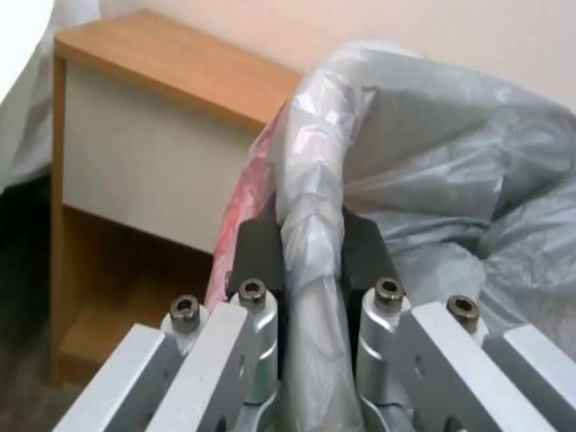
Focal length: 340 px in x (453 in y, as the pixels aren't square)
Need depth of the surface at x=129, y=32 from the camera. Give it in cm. Roughly 47.7 cm from the viewpoint.
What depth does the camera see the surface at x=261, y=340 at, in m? Maybe 0.088 m.
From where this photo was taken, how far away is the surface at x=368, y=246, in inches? I'd estimate 4.3 in.
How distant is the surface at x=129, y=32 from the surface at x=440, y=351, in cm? approx 53.1 cm
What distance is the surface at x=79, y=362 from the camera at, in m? 0.534 m or so.
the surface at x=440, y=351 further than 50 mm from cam Yep
